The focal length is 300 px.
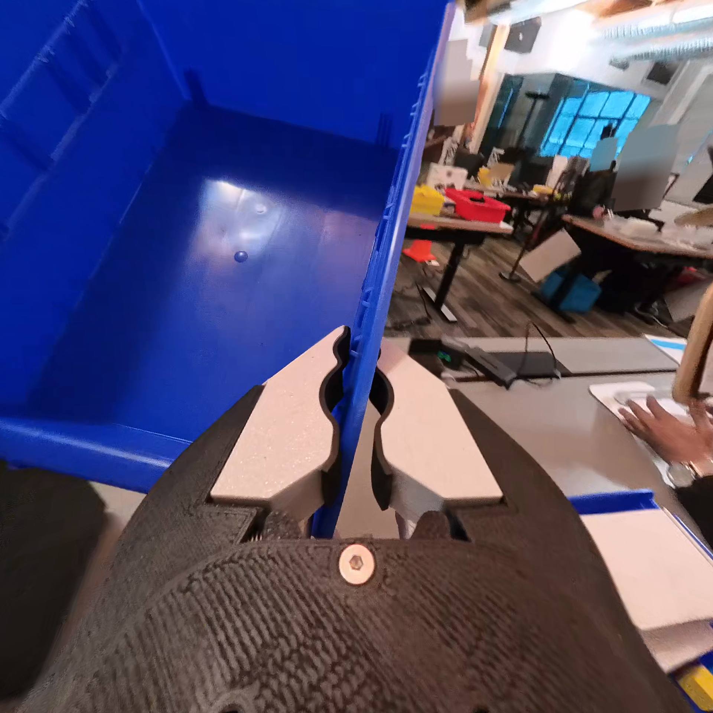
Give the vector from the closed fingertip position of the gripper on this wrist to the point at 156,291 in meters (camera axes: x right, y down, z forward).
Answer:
(-0.137, -0.030, 0.052)

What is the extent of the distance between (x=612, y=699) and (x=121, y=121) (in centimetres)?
32.2

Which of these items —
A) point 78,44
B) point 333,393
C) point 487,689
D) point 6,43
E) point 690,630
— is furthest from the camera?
point 690,630

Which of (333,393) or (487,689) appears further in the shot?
(333,393)

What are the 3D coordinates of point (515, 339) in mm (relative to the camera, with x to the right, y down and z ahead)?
(479, -52, 904)

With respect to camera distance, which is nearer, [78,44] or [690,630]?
[78,44]

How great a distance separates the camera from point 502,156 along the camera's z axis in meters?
3.965

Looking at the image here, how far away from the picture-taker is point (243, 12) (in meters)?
0.193

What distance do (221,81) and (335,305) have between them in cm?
19.9

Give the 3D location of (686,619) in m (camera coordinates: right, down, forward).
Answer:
(0.326, 0.260, 0.296)

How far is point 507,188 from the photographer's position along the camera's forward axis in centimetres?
423.3

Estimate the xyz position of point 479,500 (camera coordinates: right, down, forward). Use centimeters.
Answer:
(2.6, 3.1, 6.4)

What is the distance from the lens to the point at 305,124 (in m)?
0.247

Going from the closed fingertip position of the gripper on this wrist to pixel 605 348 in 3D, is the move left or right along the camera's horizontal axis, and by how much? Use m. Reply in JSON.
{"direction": "right", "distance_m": 0.785}

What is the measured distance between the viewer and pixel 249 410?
8.5 cm

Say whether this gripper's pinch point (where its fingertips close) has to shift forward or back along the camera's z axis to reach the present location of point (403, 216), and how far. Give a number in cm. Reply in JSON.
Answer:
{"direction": "back", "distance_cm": 3.5}

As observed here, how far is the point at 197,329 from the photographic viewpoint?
200mm

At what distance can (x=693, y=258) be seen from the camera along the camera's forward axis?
2.418 m

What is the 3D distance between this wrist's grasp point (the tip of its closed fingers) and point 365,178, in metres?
0.154

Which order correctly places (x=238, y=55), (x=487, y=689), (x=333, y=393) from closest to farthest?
(x=487, y=689)
(x=333, y=393)
(x=238, y=55)

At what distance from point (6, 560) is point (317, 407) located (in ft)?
1.126

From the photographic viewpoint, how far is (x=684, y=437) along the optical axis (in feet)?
1.872

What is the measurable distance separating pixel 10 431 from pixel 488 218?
2188 millimetres

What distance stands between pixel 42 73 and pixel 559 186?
5346 mm

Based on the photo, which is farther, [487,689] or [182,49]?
[182,49]

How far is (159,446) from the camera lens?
152 millimetres

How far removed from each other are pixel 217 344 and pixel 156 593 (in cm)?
16.9
